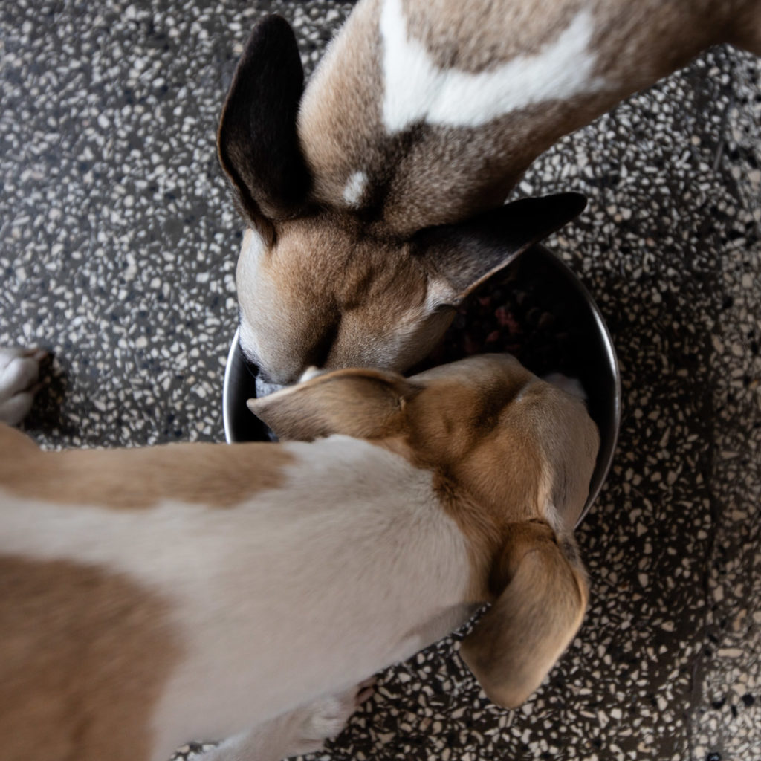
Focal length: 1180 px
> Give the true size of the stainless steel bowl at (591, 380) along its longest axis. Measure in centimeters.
28.0 cm
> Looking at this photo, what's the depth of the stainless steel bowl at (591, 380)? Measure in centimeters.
84.1 cm
